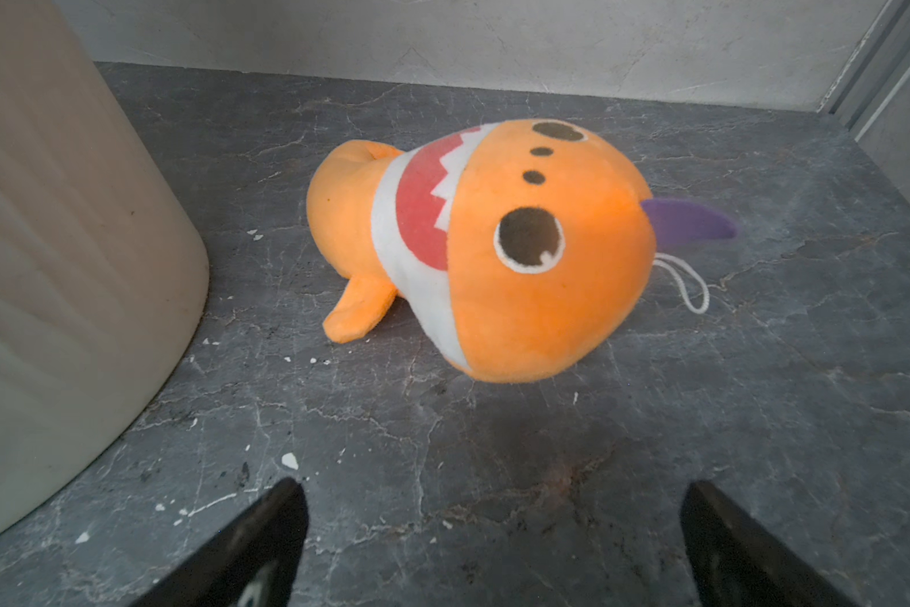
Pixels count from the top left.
Question: how far is the hand from the orange plush shark at the finger tips
Answer: 79 millimeters

